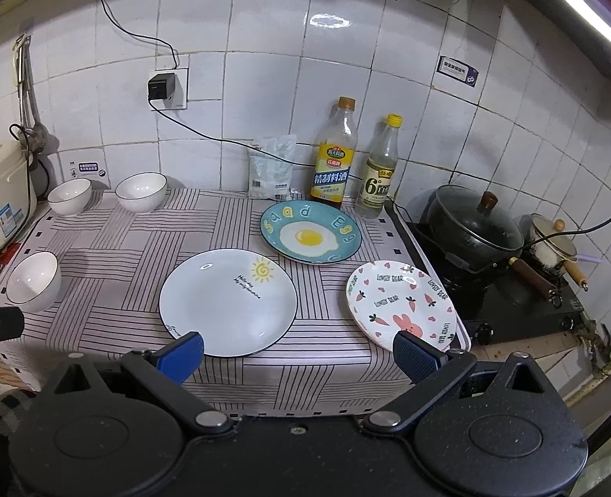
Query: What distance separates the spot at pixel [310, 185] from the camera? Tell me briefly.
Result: About 71.2 cm from the camera.
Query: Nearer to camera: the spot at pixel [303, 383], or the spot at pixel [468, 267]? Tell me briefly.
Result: The spot at pixel [303, 383], I think.
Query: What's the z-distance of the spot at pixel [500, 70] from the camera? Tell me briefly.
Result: Roughly 52.6 cm from the viewpoint.
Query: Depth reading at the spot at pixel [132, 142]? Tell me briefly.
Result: Approximately 57.0 cm.
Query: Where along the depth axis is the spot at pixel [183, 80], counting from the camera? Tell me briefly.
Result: That's 50.1 cm.
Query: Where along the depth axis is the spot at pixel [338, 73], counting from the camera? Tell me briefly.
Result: Approximately 54.1 cm.
